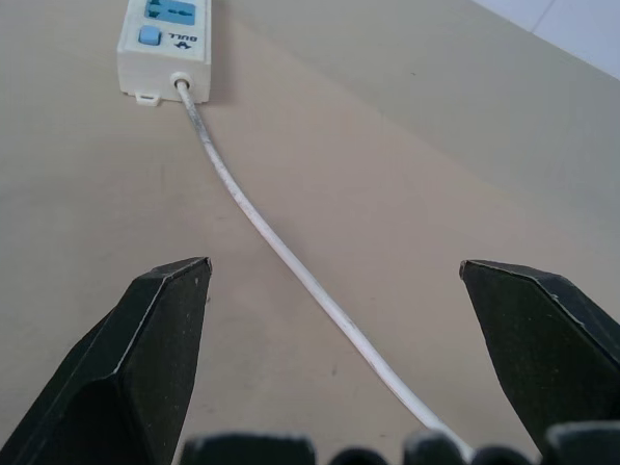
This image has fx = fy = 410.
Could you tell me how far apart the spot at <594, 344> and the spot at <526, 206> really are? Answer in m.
around 0.307 m
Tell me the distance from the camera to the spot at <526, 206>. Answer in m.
around 0.336 m
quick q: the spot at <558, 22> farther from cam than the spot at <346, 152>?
yes
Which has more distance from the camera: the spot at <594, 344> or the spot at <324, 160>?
the spot at <324, 160>
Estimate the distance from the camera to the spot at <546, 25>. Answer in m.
around 0.577 m
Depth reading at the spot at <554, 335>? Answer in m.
around 0.070 m
